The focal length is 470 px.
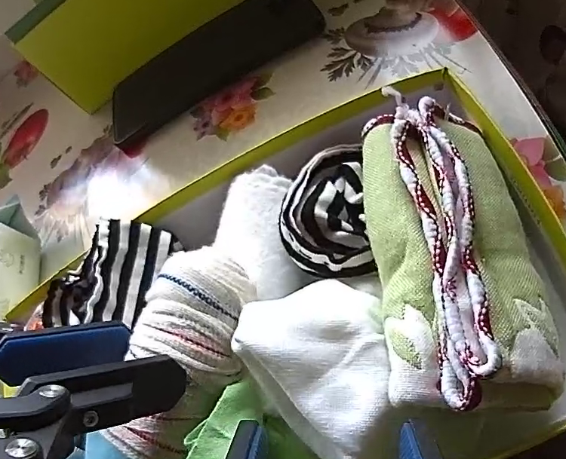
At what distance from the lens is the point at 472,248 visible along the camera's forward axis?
0.418ft

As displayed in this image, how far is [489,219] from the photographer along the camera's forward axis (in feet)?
0.442

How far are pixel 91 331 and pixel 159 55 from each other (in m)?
0.246

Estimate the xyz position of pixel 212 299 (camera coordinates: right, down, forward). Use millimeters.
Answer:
(-25, 24, 158)

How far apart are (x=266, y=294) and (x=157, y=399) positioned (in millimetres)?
62

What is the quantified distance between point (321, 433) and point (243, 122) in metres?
0.193

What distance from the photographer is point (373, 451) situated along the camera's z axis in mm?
124

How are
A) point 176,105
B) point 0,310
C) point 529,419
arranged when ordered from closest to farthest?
point 529,419
point 0,310
point 176,105

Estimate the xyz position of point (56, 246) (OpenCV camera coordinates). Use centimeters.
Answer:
(-16.0, 0.6, 30.3)

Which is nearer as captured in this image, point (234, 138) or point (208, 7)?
point (234, 138)

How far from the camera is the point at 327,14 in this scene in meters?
0.289

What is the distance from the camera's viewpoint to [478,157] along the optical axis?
15.1 centimetres

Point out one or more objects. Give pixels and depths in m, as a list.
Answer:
- folded white cloth [324, 367]: 0.135 m
- striped roll [331, 216]: 0.179 m
- green cloth [509, 260]: 0.127 m

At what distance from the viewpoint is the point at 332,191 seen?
0.613 feet

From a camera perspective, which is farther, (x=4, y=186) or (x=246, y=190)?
(x=4, y=186)

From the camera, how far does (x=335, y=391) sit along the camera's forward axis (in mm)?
132

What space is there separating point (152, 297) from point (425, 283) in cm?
9.5

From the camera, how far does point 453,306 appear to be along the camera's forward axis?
0.119 metres
